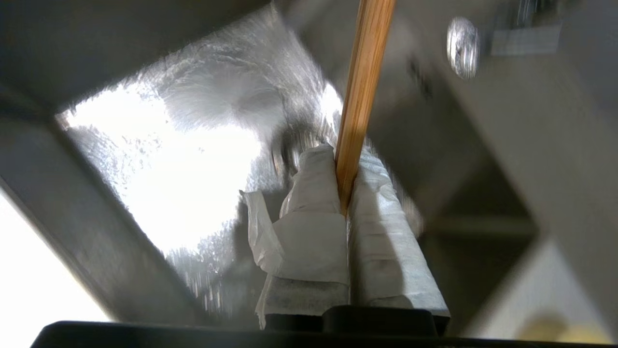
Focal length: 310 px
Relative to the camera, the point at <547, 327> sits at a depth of 34.2 centimetres.
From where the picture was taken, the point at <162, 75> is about 46.2 centimetres away.
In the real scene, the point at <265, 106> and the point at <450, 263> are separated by 37.0 centimetres, point to point.
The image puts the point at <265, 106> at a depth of 51.4 centimetres.
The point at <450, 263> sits 43.8 centimetres from the camera.
